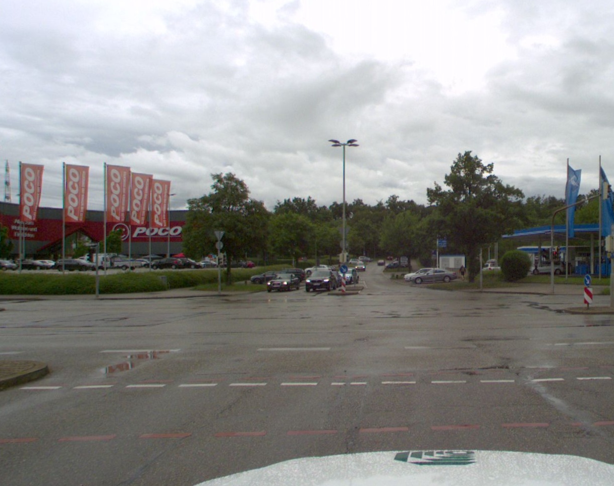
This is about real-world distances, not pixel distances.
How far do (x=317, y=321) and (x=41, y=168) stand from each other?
31.8 m

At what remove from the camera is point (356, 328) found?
13365mm

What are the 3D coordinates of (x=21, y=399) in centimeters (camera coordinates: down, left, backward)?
(197, 344, -715)

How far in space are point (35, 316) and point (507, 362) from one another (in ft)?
64.1

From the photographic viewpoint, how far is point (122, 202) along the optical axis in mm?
39887

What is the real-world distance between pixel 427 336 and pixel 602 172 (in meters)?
32.6

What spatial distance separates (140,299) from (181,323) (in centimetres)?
1864

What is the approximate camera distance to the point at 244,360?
9.19 metres

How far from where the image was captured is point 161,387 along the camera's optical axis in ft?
24.2

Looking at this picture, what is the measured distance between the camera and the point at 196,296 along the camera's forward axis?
35769 mm

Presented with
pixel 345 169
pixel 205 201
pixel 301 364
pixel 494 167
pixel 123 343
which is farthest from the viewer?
pixel 205 201

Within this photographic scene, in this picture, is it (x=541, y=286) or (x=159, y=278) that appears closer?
(x=541, y=286)

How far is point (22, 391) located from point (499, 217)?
3364 cm

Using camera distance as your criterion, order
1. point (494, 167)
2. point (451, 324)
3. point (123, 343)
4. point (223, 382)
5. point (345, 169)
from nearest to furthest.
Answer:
point (223, 382)
point (123, 343)
point (451, 324)
point (345, 169)
point (494, 167)

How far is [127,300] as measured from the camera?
3437 cm

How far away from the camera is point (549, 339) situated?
9882 millimetres

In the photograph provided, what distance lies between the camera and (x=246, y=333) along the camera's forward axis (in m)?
13.2

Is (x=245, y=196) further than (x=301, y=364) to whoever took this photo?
Yes

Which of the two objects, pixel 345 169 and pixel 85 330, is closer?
pixel 85 330

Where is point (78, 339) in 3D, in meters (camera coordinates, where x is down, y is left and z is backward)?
(2.32, 5.23, -13.39)

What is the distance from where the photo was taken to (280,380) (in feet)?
24.1

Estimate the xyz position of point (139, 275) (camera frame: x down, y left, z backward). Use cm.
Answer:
(250, 1202, -4142)

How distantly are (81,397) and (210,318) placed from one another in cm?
1107
